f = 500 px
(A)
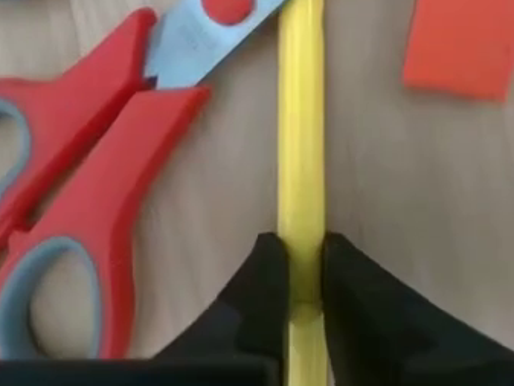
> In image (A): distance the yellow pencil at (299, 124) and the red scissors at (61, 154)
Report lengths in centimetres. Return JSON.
{"estimate_cm": 5.0}
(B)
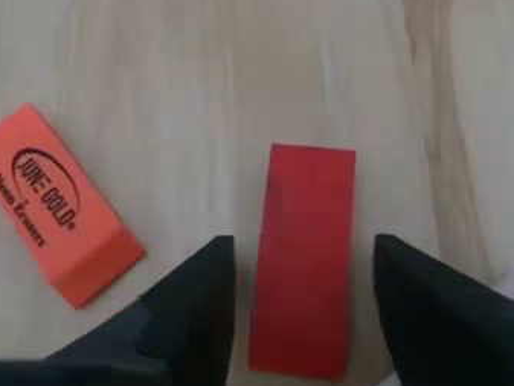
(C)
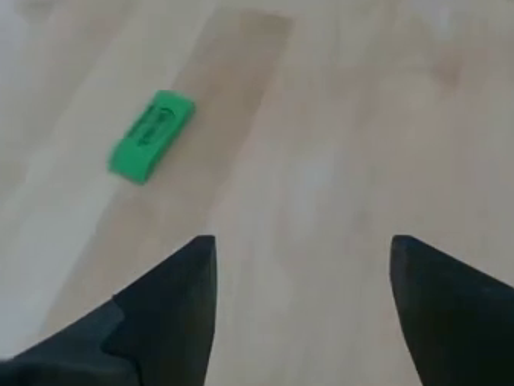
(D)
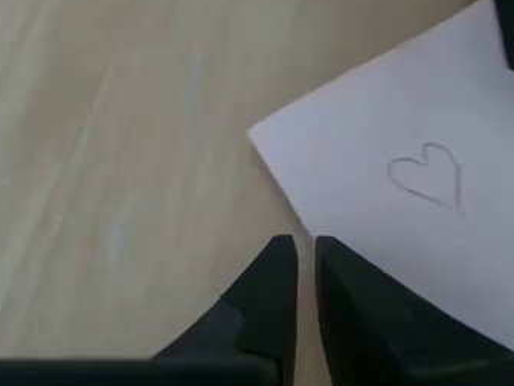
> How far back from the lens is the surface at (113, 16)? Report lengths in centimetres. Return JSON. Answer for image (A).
{"estimate_cm": 9.9}
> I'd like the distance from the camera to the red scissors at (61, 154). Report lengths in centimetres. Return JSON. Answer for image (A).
{"estimate_cm": 10.3}
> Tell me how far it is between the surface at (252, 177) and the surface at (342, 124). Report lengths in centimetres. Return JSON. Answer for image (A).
{"estimate_cm": 2.1}
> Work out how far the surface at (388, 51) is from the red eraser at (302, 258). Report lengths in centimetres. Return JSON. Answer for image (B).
{"estimate_cm": 5.9}
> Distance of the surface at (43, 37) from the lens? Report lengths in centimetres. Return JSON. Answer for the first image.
{"estimate_cm": 10.3}
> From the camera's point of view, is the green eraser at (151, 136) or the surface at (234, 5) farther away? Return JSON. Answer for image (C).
{"estimate": "surface at (234, 5)"}
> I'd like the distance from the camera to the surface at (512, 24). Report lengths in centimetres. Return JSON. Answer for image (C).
{"estimate_cm": 27.0}
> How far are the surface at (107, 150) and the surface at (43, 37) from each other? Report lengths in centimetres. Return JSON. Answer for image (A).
{"estimate_cm": 2.9}
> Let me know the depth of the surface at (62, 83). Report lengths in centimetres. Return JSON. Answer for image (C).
{"estimate_cm": 26.1}
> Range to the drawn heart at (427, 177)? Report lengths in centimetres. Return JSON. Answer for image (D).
{"estimate_cm": 11.6}
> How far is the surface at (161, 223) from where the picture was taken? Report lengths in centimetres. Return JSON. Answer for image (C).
{"estimate_cm": 22.0}
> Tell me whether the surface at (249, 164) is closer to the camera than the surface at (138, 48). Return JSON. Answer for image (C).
{"estimate": true}
